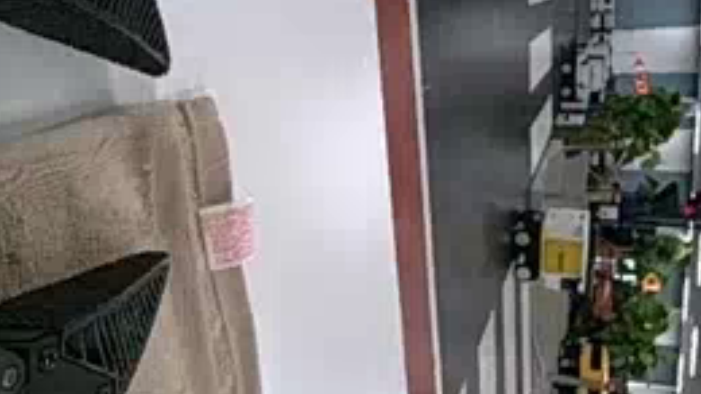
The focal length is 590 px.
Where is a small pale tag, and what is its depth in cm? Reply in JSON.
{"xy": [227, 219], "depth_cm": 23.1}
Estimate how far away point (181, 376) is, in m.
0.221
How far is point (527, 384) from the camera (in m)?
6.516
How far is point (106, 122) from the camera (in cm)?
18.7
